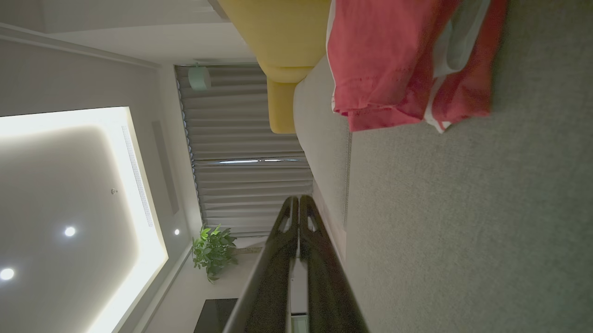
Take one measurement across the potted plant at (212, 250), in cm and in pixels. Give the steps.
True span ≈ 66.7 cm
Endpoints: (194, 266), (230, 236)
Apparent span = √((230 - 194)² + (266 - 236)²) = 47 px
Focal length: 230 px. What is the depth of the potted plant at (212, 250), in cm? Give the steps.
Distance from the camera = focal length · true span / apparent span = 230 · 66.7 / 47 = 326.4 cm
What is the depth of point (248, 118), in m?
3.526
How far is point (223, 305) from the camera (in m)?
2.766
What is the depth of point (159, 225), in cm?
305.5
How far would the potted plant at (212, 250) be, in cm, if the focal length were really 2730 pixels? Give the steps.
Distance from the camera = focal length · true span / apparent span = 2730 · 66.7 / 47 = 3874.3 cm
